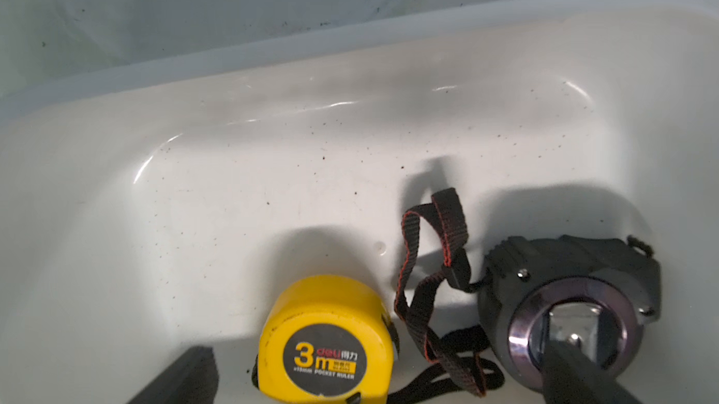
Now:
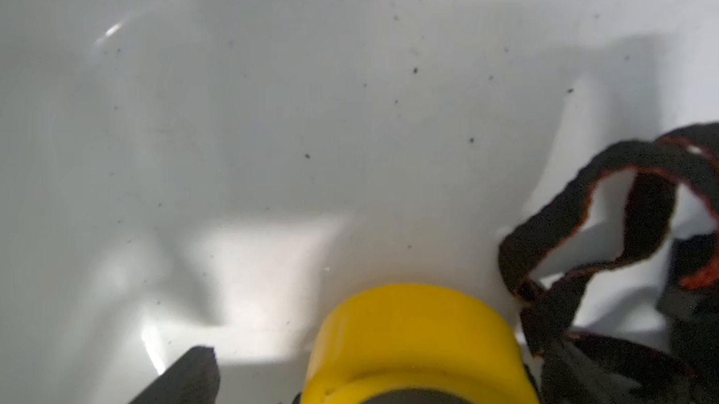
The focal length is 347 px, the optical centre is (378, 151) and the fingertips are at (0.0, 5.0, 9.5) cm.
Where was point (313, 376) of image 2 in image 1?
[267, 327]
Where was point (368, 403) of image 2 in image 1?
[295, 335]
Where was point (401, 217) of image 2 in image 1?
[321, 237]
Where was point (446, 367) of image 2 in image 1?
[335, 309]
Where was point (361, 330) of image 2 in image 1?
[293, 294]
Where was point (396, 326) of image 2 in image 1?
[313, 294]
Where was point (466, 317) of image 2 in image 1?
[351, 288]
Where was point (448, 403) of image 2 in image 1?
[338, 333]
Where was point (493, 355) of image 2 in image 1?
[363, 305]
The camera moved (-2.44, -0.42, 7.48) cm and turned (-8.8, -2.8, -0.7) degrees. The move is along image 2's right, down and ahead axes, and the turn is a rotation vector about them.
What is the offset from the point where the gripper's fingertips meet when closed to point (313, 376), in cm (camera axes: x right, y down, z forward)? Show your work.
Match in image 1: (267, 327)
Lens distortion: small
Corrected for the turn = (267, 327) rotated by (8.8, 2.8, 0.7) degrees = (290, 261)
Parallax in y = 261 - 376 = -115 px
Pixels from centre = 261 - 151 = 110 px
Depth = (focal length · move down - pixels from centre · move ahead) / parallax = (347 · (-0.42) - 110 · 7.48) / (-115) = (-145.74 - 822.8) / (-115) = -968.54 / (-115) = 8.4 cm
Right of the camera ≈ -1.5 cm
Down from the camera ≈ 5.1 cm
Offset = (right, down, depth) - fingertips = (-1.5, 5.1, 8.4) - (0.0, 5.0, 9.5) = (-1.5, 0.1, -1.1) cm
Between the fingers? yes
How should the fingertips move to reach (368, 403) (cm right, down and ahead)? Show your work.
Match in image 1: (295, 335)
Lens distortion: small
Corrected for the turn = (295, 335) rotated by (8.8, 2.8, 0.7) degrees = (316, 269)
Parallax in y = 269 - 403 = -134 px
Pixels from centre = 269 - 151 = 118 px
Depth = (focal length · move down - pixels from centre · move ahead) / parallax = (347 · (-0.42) - 118 · 7.48) / (-134) = (-145.74 - 882.64) / (-134) = -1028.38 / (-134) = 7.7 cm
Right of the camera ≈ -0.2 cm
Down from the camera ≈ 5.2 cm
Offset = (right, down, depth) - fingertips = (-0.2, 5.2, 7.7) - (0.0, 5.0, 9.5) = (-0.2, 0.2, -1.8) cm
Between the fingers? yes
